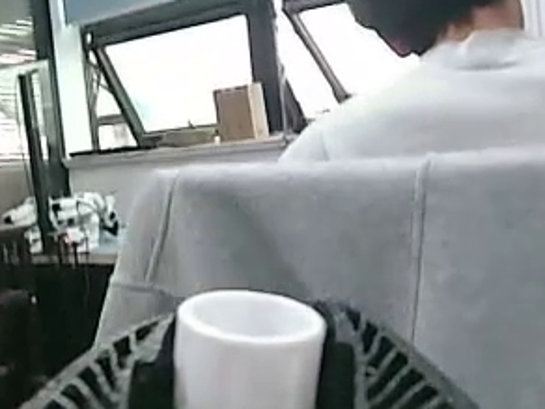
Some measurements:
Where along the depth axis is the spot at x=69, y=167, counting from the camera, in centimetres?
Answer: 325.7cm.
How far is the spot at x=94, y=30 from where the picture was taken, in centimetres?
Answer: 327.0cm.
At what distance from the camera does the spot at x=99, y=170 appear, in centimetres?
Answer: 317.2cm.
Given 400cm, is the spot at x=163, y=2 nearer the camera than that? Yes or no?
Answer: Yes.
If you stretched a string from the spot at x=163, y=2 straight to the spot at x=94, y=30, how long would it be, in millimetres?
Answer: 395mm.
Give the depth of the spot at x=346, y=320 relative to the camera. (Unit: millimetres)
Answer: 127mm.
